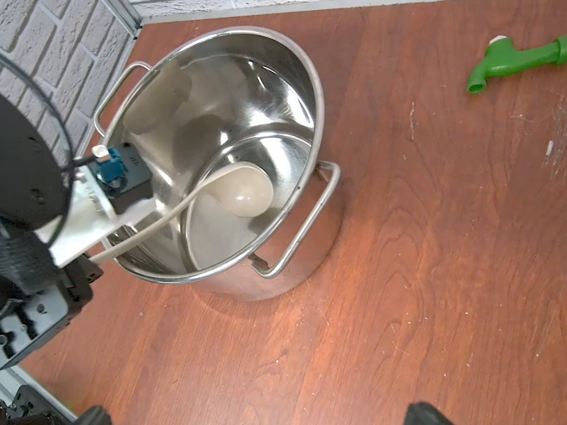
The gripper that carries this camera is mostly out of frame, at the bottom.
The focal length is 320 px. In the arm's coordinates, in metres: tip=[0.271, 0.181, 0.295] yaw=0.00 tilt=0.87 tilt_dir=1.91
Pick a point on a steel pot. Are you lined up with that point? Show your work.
Steel pot: at (227, 102)
Where the gripper would land if lowered vertically: (358, 381)
Error right in the image ≈ -0.145 m
Error up in the image ≈ 0.346 m
Image right, in the arm's axes = (cos(yaw), sin(yaw)) = (cos(0.00), sin(0.00)) = (1.000, 0.000)
Image up, in the arm's axes = (-sin(yaw), cos(yaw)) = (0.000, 1.000)
Move = error right × image right + error up × image up = -0.145 × (1.000, 0.000) + 0.346 × (0.000, 1.000) = (-0.145, 0.346) m
Goal = tip + move = (0.271, 0.181) + (-0.145, 0.346) = (0.126, 0.527) m
Distance to move = √((-0.145)² + 0.346²) = 0.375 m
Lined up (within 0.02 m)? 0.375 ≥ 0.02, so no
